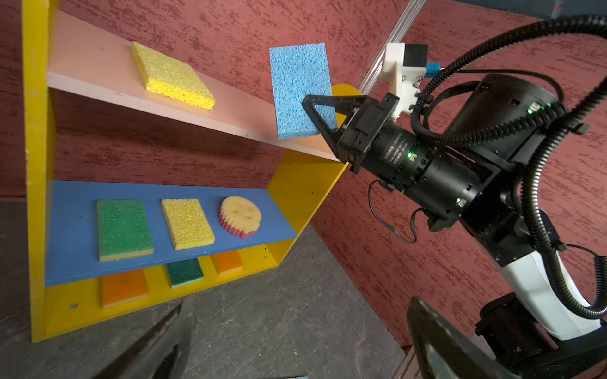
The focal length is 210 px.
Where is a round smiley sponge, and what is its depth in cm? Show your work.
Location: (239, 215)
Edges: (220, 209), (260, 221)
Span in the image = sqrt((260 - 220)^2 + (221 - 209)^2) = 42 px
True span: about 10.0 cm
Distance = focal length * true span / span in the image = 210 * 10.0 / 42 = 50.0 cm
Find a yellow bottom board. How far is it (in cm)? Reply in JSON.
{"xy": [82, 305], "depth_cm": 38.1}
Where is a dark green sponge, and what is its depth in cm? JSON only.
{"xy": [183, 272], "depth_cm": 49.9}
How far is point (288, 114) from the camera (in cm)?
26.4
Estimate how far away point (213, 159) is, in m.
0.70
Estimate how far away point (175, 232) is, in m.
0.42
